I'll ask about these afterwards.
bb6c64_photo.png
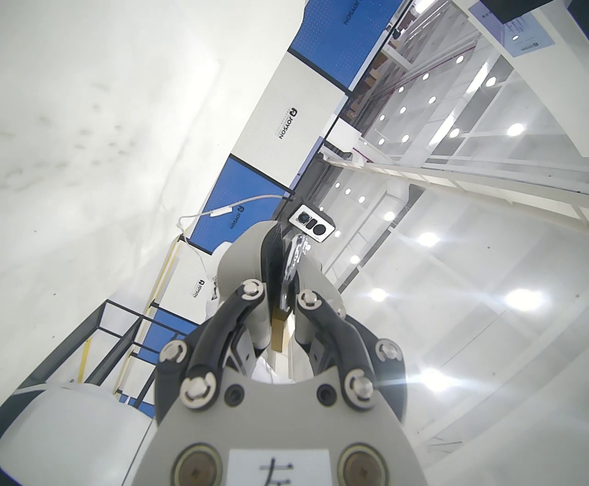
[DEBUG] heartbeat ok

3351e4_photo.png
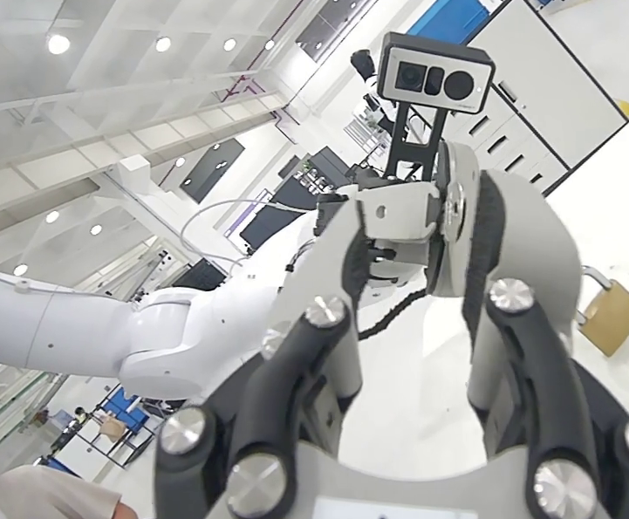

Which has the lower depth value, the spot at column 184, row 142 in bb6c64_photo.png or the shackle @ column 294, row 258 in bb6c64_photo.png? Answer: The shackle @ column 294, row 258 in bb6c64_photo.png.
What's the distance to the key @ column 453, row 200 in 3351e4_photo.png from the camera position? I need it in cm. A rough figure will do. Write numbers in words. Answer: Fourteen centimetres.
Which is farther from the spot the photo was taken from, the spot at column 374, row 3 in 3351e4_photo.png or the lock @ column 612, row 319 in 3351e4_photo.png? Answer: The spot at column 374, row 3 in 3351e4_photo.png.
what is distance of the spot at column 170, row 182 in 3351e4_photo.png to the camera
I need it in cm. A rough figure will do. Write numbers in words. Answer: Five hundred eighty-five centimetres.
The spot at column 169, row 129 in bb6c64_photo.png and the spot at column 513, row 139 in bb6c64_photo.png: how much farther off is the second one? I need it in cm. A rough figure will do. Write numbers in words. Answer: Three hundred seven centimetres.
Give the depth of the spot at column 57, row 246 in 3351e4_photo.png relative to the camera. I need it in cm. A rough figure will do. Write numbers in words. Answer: Five hundred thirty-one centimetres.
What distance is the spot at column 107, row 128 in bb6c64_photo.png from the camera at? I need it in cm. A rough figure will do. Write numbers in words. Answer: Fifteen centimetres.
